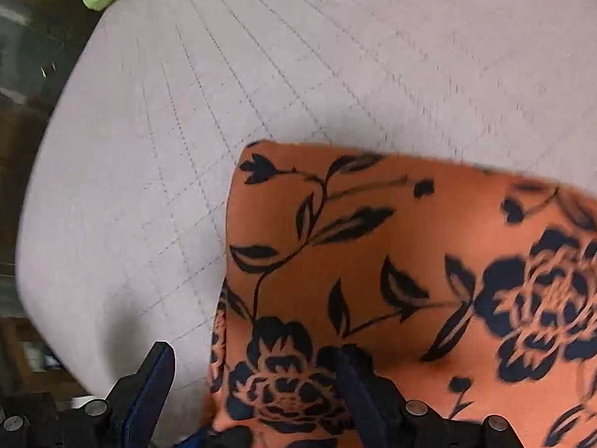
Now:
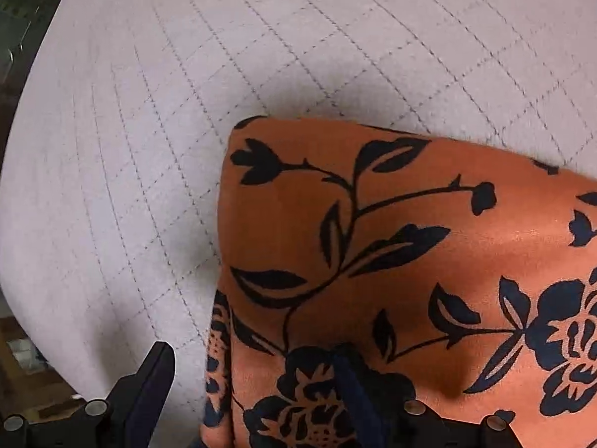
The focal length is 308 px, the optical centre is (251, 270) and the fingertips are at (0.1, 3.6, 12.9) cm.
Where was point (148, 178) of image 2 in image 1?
[172, 191]
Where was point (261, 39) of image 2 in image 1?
[271, 81]
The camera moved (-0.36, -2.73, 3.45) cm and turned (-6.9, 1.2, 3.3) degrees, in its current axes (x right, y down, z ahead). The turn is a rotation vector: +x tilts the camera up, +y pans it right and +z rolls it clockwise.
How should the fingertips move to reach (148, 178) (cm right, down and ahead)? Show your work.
Same point in image 1: (172, 191)
Lens distortion: small
Without the rotation = (172, 191) rotated by (6.9, -1.2, -3.3) degrees = (156, 155)
Shift in y = 155 - 178 = -23 px
Pixels from centre = 155 - 270 = -115 px
Depth = (focal length * move down - pixels from centre * move ahead) / shift = (308 * (-2.73) - (-115) * 3.45) / (-23) = (-840.84 - (-396.75)) / (-23) = -444.09 / (-23) = 19.3 cm
Right of the camera ≈ -7.0 cm
Down from the camera ≈ -6.2 cm
From the fingertips = (right, down, depth) - fingertips = (-7.0, -6.2, 19.3) - (0.1, 3.6, 12.9) = (-7.1, -9.8, 6.4) cm
Would the fingertips close on that exact spot? no
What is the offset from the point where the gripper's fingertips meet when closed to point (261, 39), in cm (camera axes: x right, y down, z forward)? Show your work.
Same point in image 1: (271, 81)
Lens distortion: too large to triangulate
Estimated depth ≈ 15.3 cm
Right of the camera ≈ 0.6 cm
Down from the camera ≈ -14.5 cm
From the fingertips = (right, down, depth) - fingertips = (0.6, -14.5, 15.3) - (0.1, 3.6, 12.9) = (0.5, -18.1, 2.4) cm
Would the fingertips close on that exact spot? no
